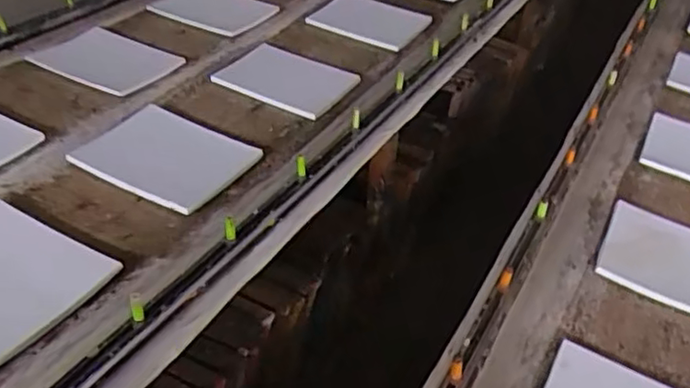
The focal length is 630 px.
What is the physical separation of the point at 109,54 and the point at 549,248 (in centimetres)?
94.6

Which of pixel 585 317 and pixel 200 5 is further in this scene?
pixel 200 5

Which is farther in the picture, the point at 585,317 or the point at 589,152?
the point at 589,152

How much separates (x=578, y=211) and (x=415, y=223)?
0.86 meters

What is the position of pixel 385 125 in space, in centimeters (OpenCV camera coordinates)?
(7.8, -13.2, 121.0)

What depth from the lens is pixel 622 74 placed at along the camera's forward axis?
1392mm

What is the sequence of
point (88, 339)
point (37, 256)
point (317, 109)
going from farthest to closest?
point (317, 109)
point (37, 256)
point (88, 339)

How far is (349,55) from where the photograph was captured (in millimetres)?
1452

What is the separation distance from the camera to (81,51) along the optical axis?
1.29 meters

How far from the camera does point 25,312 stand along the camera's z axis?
2.716ft

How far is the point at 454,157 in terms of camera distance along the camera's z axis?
214.7 cm

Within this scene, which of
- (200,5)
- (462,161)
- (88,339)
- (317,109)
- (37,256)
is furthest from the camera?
(462,161)

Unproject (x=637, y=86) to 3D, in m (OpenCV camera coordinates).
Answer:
(0.660, -0.242, 1.396)

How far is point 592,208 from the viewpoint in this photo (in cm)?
109.7

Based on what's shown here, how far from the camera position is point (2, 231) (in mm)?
916

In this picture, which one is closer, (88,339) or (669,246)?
(88,339)

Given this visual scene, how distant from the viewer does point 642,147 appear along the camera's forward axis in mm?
1231

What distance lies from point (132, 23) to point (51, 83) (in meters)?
0.27

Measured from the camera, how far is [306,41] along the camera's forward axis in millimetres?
1459

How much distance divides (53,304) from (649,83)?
1291 millimetres

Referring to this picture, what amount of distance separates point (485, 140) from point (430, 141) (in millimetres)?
195

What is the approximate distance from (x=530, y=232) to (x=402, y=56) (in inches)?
23.13

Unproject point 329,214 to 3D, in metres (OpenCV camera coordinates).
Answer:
(-0.034, 0.048, 1.471)
